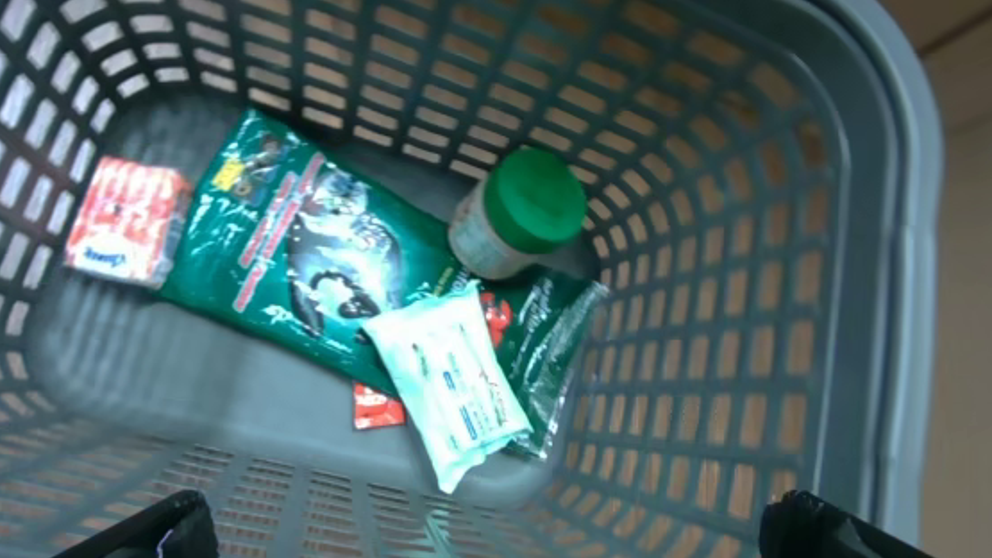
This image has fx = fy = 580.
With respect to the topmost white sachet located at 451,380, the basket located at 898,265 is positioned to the right in the frame.
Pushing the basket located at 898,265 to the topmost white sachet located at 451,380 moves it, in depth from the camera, farther
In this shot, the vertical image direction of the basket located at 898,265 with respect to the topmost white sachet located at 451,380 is up.
